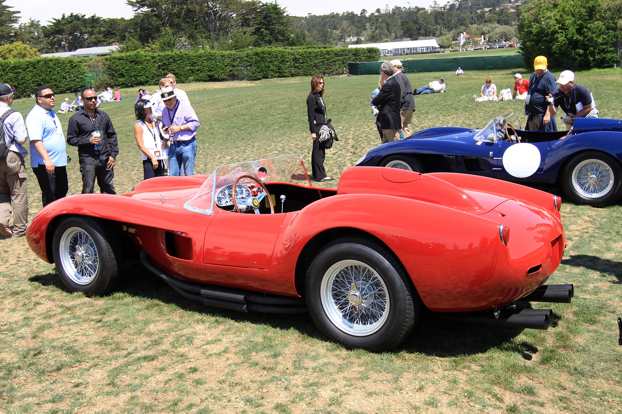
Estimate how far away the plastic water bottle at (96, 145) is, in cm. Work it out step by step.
Endpoints: (95, 130), (98, 150)
Real span: about 28.0 cm
Apparent span = sqrt((98 - 95)^2 + (150 - 130)^2) = 20 px
Focal length: about 490 px
Distance from the camera = focal length * real span / apparent span = 490 * 28.0 / 20 = 686.0 cm
